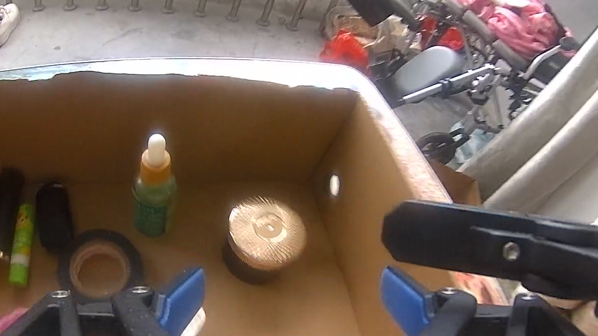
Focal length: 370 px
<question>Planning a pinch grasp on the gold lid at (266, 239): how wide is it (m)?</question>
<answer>0.056 m.</answer>
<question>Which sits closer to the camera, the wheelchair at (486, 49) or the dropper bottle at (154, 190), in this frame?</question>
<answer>The dropper bottle.</answer>
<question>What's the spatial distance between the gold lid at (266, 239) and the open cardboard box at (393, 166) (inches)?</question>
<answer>4.0 in.</answer>
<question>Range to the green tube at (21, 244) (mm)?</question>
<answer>206 mm.</answer>
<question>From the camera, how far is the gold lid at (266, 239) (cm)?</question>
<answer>24.7 cm.</answer>
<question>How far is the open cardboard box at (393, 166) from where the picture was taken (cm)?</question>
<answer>24.9 cm.</answer>
